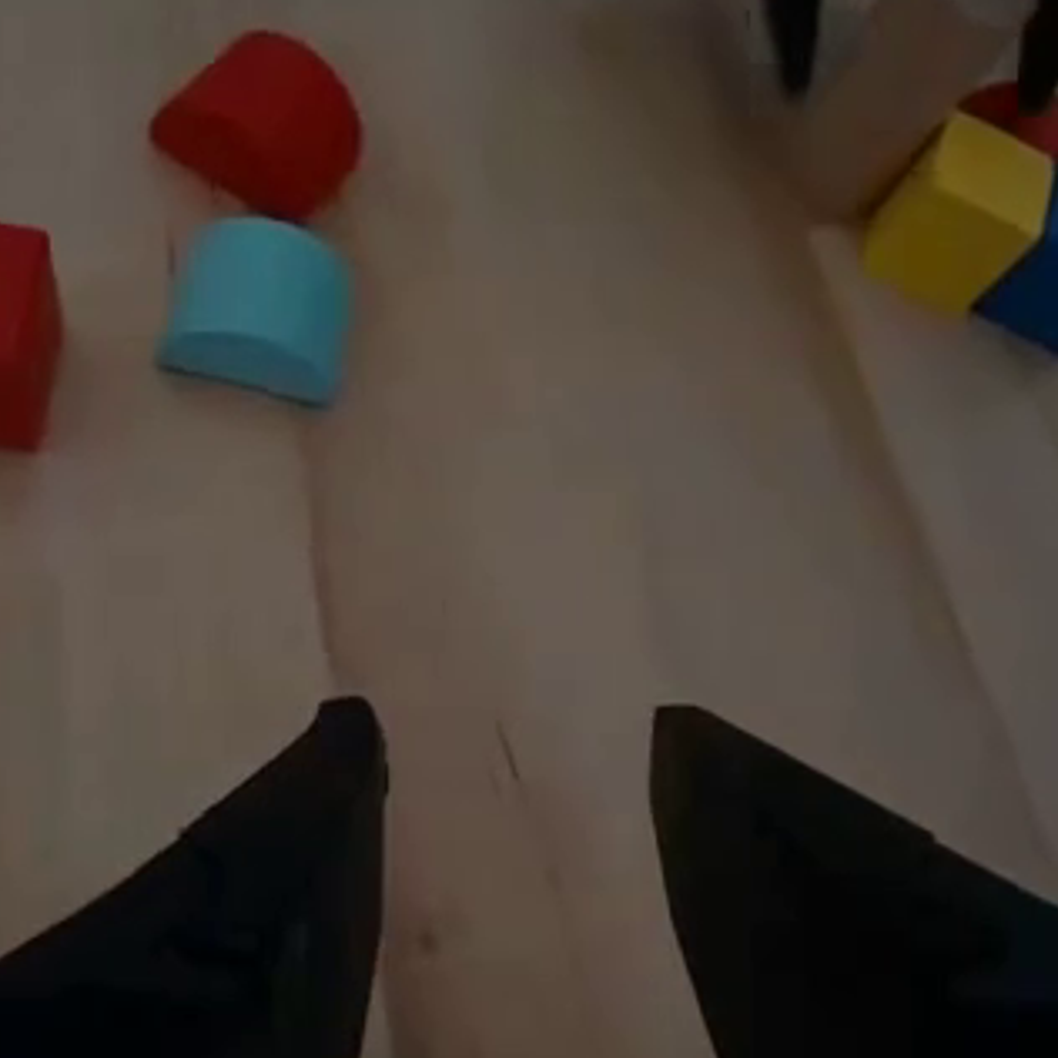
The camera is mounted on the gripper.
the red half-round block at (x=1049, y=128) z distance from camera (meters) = 0.283
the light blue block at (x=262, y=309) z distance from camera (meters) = 0.213
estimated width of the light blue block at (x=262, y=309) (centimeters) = 3.4
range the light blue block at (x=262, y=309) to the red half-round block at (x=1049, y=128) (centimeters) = 21.8
